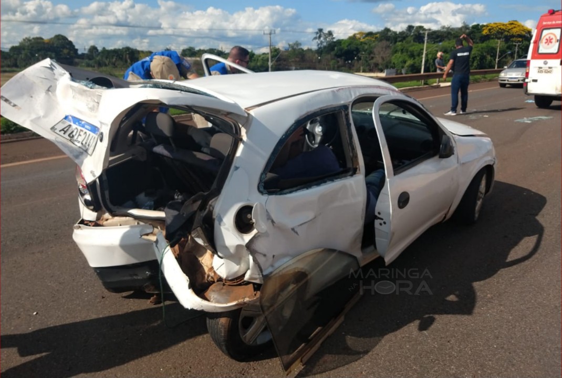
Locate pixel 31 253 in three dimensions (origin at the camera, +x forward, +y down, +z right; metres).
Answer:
(4.08, 0.62, -2.39)

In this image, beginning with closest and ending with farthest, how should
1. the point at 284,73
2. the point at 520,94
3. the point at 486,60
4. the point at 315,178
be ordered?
1. the point at 315,178
2. the point at 284,73
3. the point at 520,94
4. the point at 486,60

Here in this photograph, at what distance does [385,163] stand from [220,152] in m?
1.19

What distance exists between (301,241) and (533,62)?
1320 cm

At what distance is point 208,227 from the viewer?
228 cm

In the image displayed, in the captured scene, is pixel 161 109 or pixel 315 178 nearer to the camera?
pixel 315 178

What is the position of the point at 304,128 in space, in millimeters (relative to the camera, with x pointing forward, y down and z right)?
(3006, -428, 165)

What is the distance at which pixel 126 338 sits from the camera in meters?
2.90

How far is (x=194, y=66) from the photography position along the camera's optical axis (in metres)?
6.61

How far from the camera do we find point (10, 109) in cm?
220

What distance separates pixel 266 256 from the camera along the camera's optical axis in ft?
7.80

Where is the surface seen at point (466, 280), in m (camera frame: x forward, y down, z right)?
(3.46, 0.74, 1.50)

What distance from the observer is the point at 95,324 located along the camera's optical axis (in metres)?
3.04

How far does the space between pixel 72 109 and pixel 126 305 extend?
160 cm

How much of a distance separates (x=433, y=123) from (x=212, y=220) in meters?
2.34

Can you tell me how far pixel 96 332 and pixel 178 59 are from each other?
12.7 feet

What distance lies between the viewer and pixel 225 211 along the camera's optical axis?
2273 mm

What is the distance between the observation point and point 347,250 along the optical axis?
294 centimetres

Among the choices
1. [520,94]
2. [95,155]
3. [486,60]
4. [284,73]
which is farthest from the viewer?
[486,60]

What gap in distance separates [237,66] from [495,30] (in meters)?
75.7

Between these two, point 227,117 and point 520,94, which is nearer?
point 227,117

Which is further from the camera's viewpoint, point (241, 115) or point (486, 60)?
point (486, 60)

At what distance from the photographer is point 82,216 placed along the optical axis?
2.87 m
